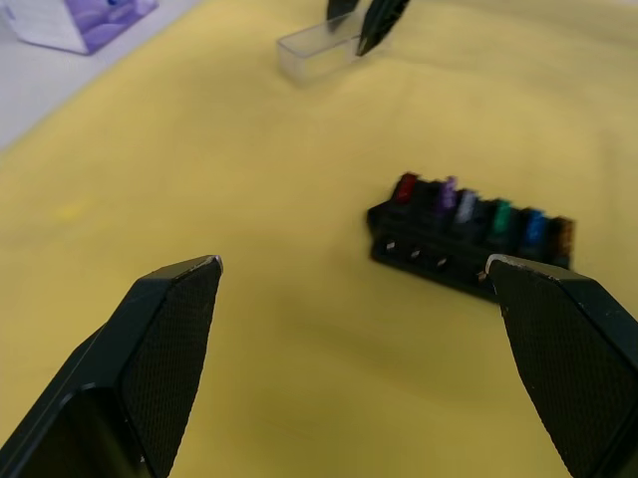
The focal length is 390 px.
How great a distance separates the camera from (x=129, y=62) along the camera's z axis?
1.248 feet

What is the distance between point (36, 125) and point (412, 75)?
31.3 centimetres

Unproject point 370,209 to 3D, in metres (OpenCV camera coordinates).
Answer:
(0.029, -0.016, 0.223)

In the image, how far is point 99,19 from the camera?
37.1cm

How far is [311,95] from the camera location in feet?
1.034

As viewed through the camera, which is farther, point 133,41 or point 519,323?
point 133,41

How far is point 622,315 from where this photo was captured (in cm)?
6.5

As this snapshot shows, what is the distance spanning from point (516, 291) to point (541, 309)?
0.035ft

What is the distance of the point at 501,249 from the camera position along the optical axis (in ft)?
0.608

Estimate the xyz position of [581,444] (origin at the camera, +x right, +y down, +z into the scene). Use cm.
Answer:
(4.5, 3.5, 6.6)

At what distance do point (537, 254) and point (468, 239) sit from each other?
0.032 m

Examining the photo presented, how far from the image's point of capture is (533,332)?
3.19 inches

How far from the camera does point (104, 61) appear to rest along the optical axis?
1.250ft

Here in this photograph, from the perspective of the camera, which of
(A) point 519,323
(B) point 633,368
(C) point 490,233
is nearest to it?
(B) point 633,368

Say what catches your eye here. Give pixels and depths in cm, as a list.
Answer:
- tissue box [75, 20]: 35.3 cm

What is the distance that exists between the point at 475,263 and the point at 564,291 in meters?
0.123

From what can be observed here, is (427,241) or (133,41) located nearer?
(427,241)

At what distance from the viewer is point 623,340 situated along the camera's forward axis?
6.1cm
